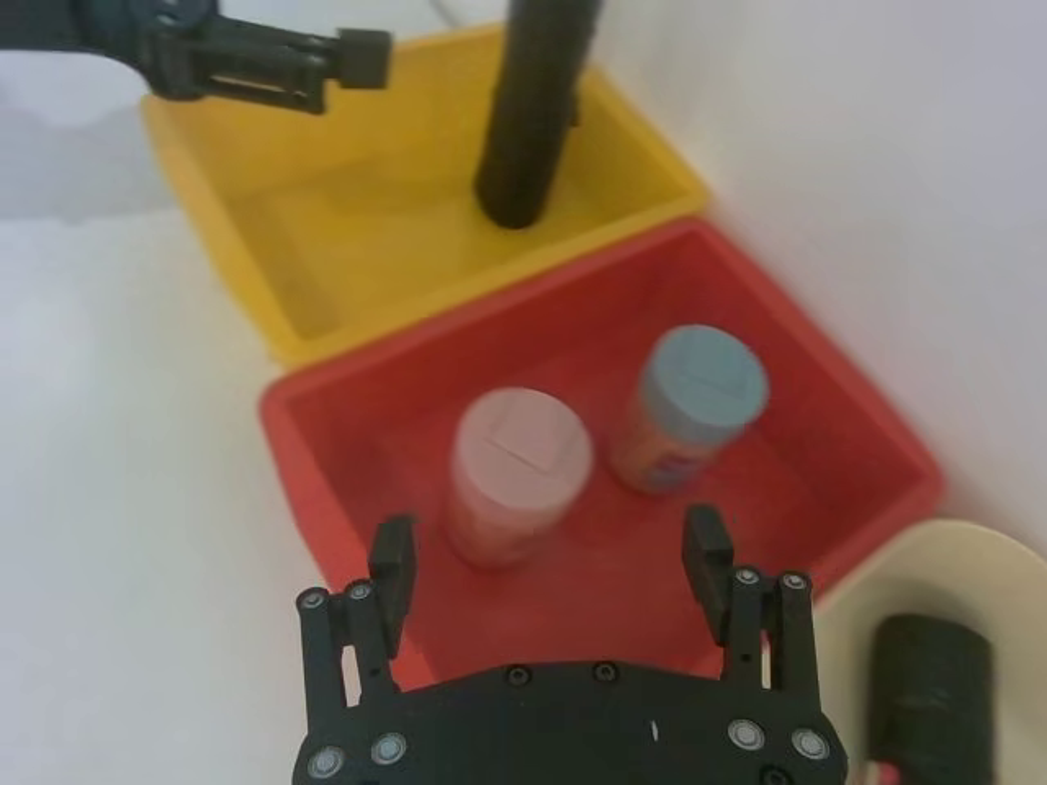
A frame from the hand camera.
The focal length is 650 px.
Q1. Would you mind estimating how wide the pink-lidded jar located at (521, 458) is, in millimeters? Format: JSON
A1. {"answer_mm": 47}

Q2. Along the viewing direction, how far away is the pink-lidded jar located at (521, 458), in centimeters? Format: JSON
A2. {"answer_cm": 23.0}

